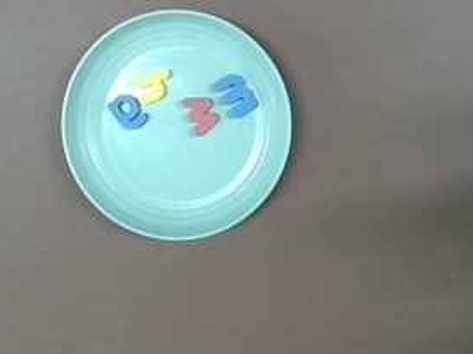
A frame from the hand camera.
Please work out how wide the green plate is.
0.199m
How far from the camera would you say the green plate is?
0.602m
